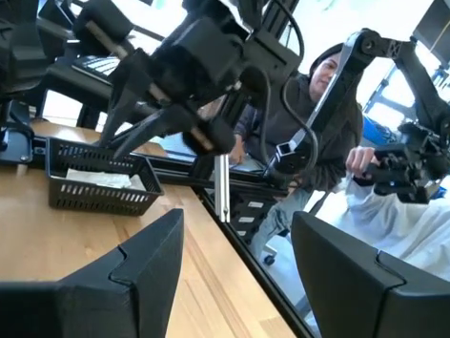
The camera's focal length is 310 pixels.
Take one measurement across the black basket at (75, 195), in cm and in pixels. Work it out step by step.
Physical span ≈ 15.9 cm
Opposite edges: (47, 172), (159, 184)
Apparent span = √((159 − 47)² + (184 − 172)²) = 113 px
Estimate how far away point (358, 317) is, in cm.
6.7
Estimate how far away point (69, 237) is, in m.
0.369
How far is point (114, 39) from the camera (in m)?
0.281
